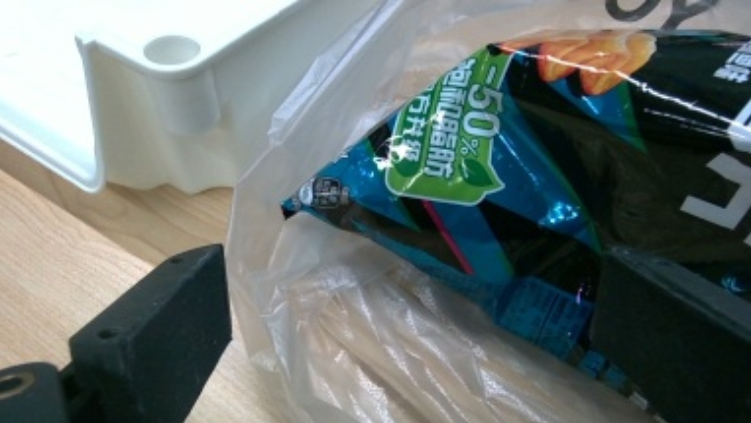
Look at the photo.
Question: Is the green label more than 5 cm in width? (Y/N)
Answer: N

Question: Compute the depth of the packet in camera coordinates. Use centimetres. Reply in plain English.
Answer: In camera coordinates, the packet has a depth of 11.5 cm.

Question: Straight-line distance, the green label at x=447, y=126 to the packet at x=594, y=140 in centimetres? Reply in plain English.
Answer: The segment joining the green label at x=447, y=126 and the packet at x=594, y=140 has a length of 4.1 cm.

